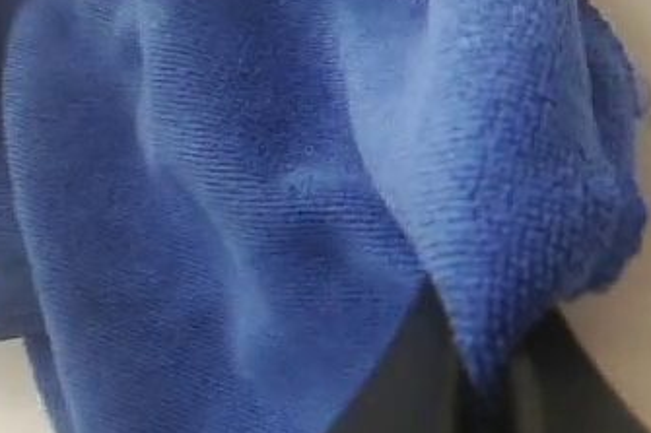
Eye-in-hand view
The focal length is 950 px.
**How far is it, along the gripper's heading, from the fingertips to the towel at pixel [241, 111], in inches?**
2.4 in more.

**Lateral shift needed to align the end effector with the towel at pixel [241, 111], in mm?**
Close to 43 mm to the left.

